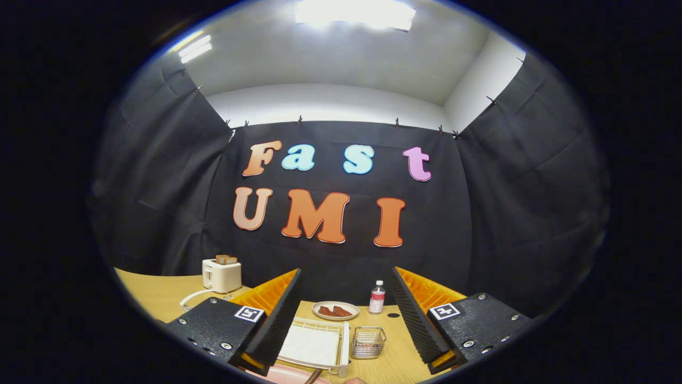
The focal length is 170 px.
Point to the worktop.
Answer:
(154, 296)

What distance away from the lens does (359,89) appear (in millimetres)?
1942

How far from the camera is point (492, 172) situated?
77.8 centimetres

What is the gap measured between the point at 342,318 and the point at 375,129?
4.252 feet

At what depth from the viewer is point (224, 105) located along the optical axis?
1.78 metres

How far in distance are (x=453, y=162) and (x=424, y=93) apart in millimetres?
1767

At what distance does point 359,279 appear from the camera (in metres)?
0.77

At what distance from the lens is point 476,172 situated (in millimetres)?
910

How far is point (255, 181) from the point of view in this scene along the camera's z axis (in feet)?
3.34

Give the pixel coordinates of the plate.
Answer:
(287, 375)

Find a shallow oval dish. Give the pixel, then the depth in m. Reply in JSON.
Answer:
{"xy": [335, 310], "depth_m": 0.574}

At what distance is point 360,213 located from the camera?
0.90m

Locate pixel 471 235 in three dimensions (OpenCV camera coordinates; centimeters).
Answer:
(73.9, 24.8, 81.3)

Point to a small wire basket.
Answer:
(367, 342)

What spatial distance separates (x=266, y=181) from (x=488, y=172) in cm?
140.9

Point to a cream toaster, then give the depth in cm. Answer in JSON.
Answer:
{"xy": [221, 274], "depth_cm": 50.7}

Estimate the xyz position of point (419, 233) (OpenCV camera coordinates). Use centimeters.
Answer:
(38.8, 21.3, 85.2)

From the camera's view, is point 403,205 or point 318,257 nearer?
point 318,257

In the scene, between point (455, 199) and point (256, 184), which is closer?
point (455, 199)

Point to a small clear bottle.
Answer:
[376, 297]

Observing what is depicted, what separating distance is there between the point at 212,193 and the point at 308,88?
1.97 meters

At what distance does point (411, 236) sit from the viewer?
84.9 centimetres

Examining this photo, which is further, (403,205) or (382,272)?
(403,205)
